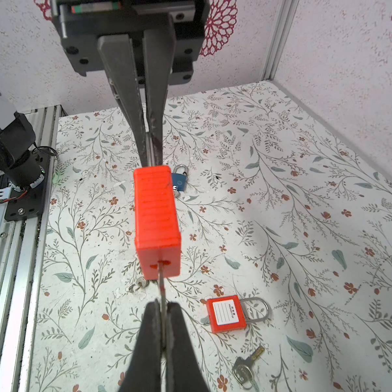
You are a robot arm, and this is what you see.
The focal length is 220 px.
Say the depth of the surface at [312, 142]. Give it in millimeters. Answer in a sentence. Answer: The distance from the camera to the surface at [312, 142] is 593 mm.
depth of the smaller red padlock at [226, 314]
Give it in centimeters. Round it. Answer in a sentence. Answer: The smaller red padlock at [226, 314] is at a depth of 32 cm.
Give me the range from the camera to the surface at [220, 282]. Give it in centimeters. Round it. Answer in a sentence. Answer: Looking through the camera, the surface at [220, 282] is about 36 cm away.
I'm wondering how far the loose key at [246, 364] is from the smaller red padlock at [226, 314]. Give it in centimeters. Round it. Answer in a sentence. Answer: distance from the smaller red padlock at [226, 314] to the loose key at [246, 364] is roughly 6 cm
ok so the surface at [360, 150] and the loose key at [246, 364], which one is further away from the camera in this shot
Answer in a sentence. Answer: From the camera's viewpoint, the farther of the surface at [360, 150] and the loose key at [246, 364] is the surface at [360, 150].
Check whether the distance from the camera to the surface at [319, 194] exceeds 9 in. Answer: yes
